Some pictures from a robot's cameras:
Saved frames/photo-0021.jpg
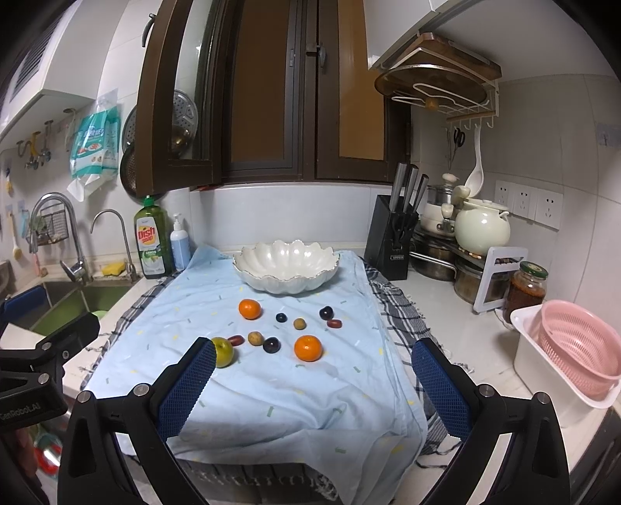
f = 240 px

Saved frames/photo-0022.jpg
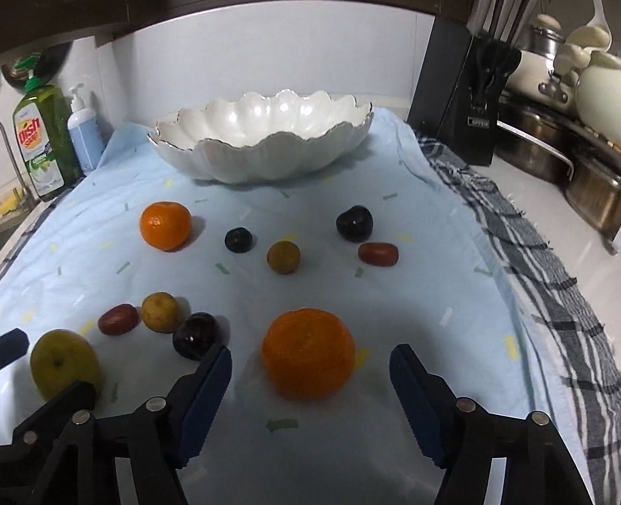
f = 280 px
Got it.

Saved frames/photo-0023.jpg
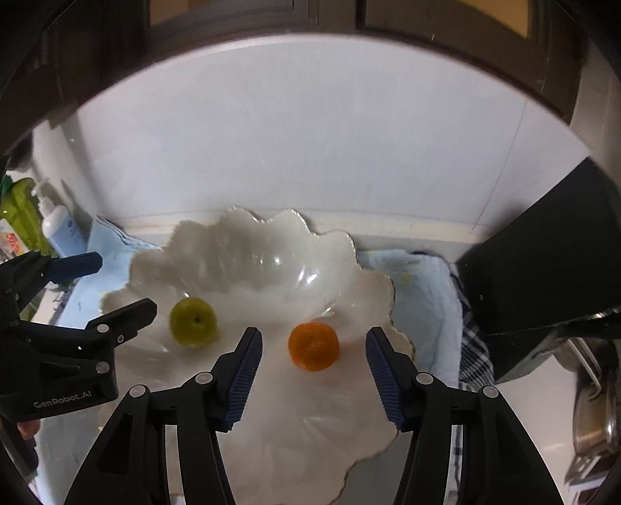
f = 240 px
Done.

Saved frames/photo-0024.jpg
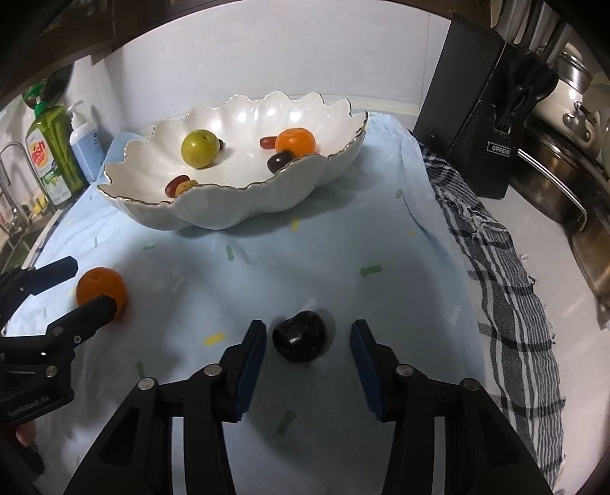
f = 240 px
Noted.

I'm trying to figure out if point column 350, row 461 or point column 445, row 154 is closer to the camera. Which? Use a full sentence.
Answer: Of point column 350, row 461 and point column 445, row 154, the camera is closer to point column 350, row 461.
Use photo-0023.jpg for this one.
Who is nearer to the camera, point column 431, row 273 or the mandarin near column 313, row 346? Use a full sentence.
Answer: Measured from the camera, the closer of point column 431, row 273 and the mandarin near column 313, row 346 is the mandarin near column 313, row 346.
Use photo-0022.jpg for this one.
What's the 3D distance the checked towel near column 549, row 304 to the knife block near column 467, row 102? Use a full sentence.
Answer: The estimated distance from the knife block near column 467, row 102 to the checked towel near column 549, row 304 is 11.5 inches.
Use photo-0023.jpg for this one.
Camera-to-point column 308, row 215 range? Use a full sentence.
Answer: Point column 308, row 215 appears at a camera distance of 10.6 inches.
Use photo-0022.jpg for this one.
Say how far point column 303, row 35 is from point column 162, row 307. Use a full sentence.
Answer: distance from point column 303, row 35 to point column 162, row 307 is roughly 18.5 inches
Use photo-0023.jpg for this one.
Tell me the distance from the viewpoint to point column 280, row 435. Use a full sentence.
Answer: The range from the camera to point column 280, row 435 is 6.5 inches.
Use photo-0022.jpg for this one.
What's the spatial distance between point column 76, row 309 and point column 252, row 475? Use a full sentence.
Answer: The direct distance between point column 76, row 309 and point column 252, row 475 works out to 7.3 inches.
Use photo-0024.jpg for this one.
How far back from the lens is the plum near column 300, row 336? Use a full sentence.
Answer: The depth of the plum near column 300, row 336 is 4.4 inches.
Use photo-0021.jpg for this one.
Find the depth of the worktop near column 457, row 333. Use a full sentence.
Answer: Judging by eye, the worktop near column 457, row 333 is 16.4 inches from the camera.
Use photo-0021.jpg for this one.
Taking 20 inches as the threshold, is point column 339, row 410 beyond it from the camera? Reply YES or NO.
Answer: NO.
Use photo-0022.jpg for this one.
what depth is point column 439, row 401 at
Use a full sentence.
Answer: Point column 439, row 401 lies at roughly 2.8 inches from the camera.
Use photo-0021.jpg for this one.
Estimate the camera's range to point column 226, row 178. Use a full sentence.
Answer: Point column 226, row 178 sits 31.2 inches from the camera.
